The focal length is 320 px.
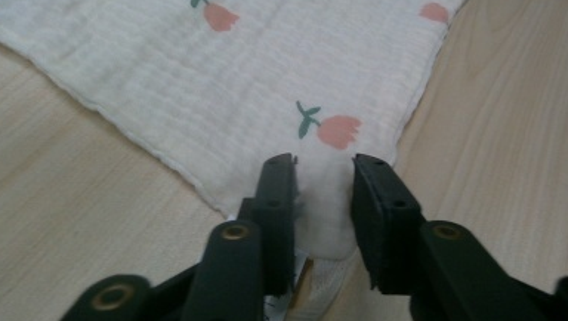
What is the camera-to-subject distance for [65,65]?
12.9 centimetres

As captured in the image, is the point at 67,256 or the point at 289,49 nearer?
the point at 67,256

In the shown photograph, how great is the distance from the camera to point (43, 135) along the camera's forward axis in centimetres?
11.5

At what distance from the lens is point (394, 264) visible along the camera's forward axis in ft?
0.24

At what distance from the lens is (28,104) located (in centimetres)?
12.0

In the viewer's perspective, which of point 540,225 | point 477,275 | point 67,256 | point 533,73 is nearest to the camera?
point 477,275

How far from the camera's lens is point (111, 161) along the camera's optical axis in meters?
0.11

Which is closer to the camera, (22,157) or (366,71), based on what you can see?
(22,157)

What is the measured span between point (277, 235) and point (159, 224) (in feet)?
0.18

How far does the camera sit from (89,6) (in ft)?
0.47

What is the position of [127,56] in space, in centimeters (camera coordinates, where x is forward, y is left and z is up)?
(13.4, 6.5, 4.3)

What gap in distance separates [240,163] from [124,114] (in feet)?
0.16

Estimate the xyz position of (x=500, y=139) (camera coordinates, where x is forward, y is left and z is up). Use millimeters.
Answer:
(139, -97, 9)

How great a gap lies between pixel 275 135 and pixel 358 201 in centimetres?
4.9

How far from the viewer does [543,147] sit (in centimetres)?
14.0

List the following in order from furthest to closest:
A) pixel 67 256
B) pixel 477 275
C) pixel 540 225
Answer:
1. pixel 540 225
2. pixel 67 256
3. pixel 477 275

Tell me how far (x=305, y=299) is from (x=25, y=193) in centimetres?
9.7

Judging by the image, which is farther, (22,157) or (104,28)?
(104,28)

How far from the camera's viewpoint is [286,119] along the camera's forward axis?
0.428 feet

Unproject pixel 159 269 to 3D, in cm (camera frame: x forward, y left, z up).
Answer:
(10.1, 3.9, -3.4)

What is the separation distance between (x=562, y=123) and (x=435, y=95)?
64 mm

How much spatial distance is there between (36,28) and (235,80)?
0.277ft

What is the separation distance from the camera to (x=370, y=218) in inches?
3.15
